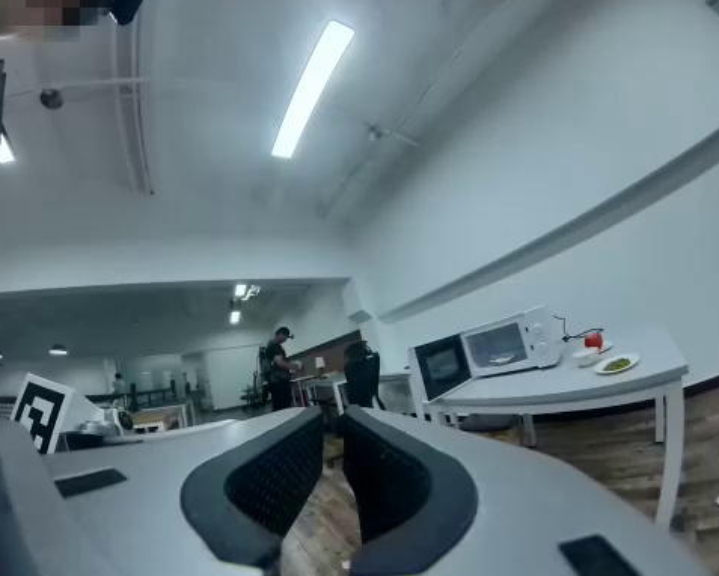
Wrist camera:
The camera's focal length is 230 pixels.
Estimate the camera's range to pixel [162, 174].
1.91m

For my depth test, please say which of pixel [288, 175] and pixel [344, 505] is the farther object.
pixel [288, 175]

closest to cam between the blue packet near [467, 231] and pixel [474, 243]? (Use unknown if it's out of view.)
unknown

